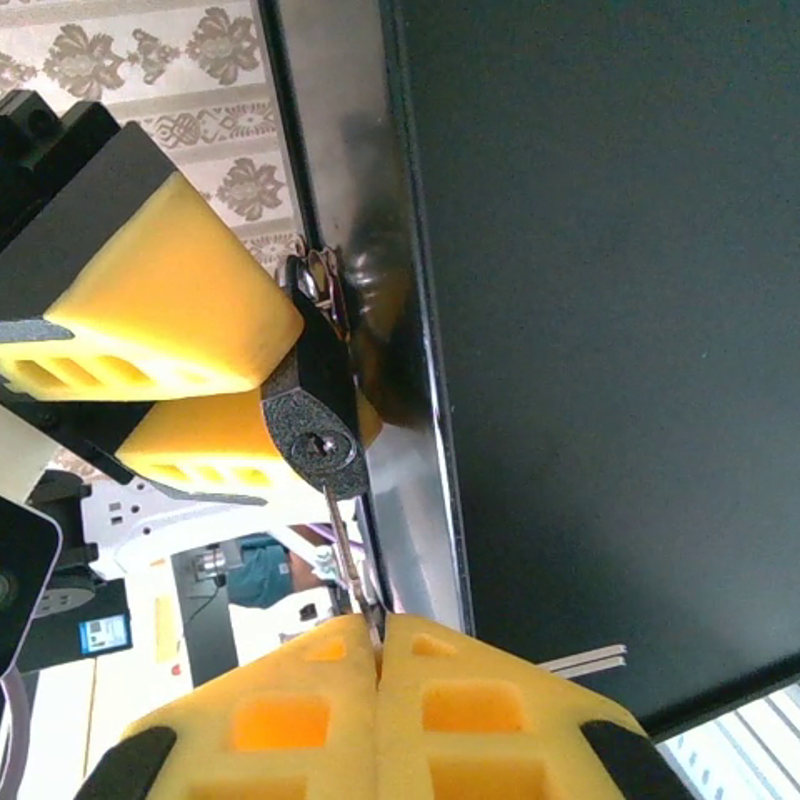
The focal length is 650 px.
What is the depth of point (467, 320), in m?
0.09
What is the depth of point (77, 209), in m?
0.12
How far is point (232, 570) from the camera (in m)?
1.16
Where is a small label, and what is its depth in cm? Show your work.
Location: (102, 634)
Edge pixels: (80, 639), (127, 630)
Size in pixels = √((127 - 80)² + (639 - 630)²) = 48 px
Real size ≈ 6.8 cm
Depth = focal length × real size / size in pixels = 650 × 6.8 / 48 = 92.1 cm
